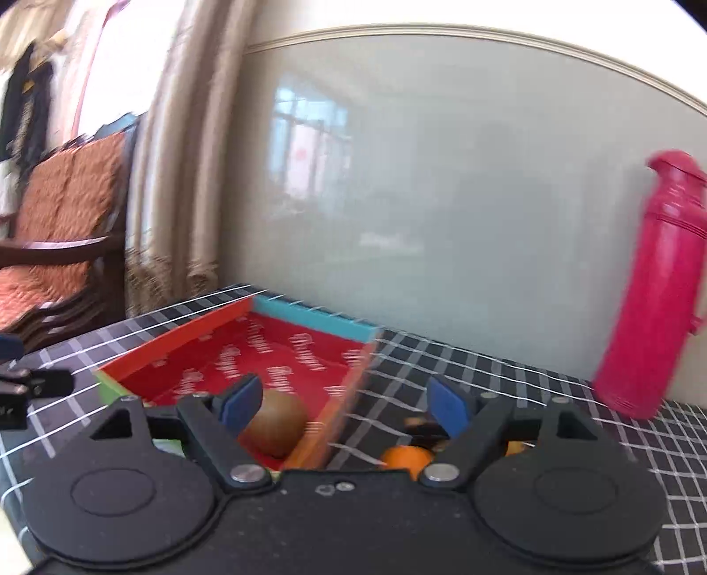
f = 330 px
Question: which one closer to camera, pixel 141,435 or pixel 191,47?
Answer: Pixel 141,435, by the look of it.

Question: Between pixel 274,263 and pixel 599,144, which is at greater depth?
Answer: My answer is pixel 274,263.

Question: How far is pixel 331,435 from where the picture was taken?
Answer: 24.7 centimetres from the camera.

Question: Figure out whether pixel 478,349 or pixel 194,501 is nearer the camera.
Answer: Pixel 194,501.

